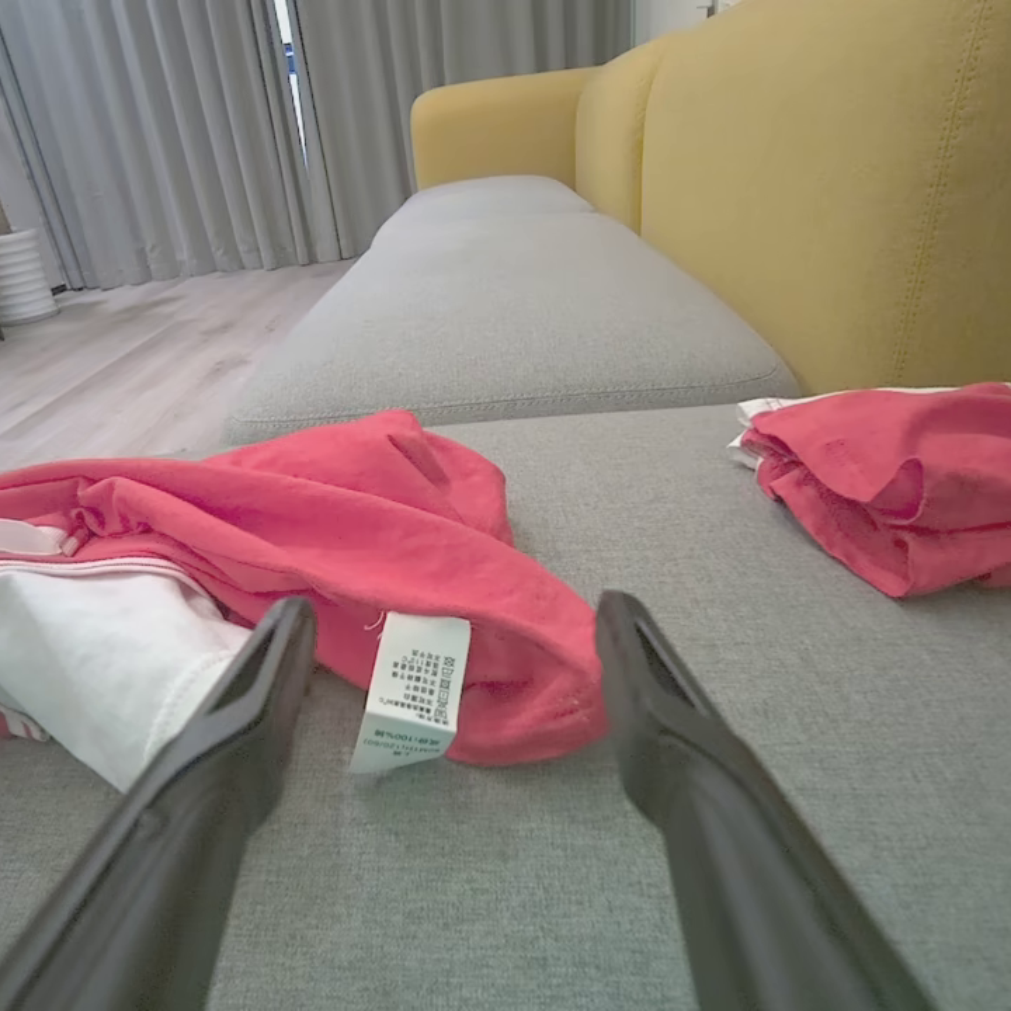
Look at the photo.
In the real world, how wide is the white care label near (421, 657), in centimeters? Approx. 2.5 cm
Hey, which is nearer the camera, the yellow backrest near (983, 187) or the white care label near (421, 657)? The white care label
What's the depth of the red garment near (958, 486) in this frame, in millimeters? Approx. 229 mm
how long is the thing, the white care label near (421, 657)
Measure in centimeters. Approx. 4.4 cm
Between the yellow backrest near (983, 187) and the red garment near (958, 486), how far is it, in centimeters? Approx. 37.8 cm
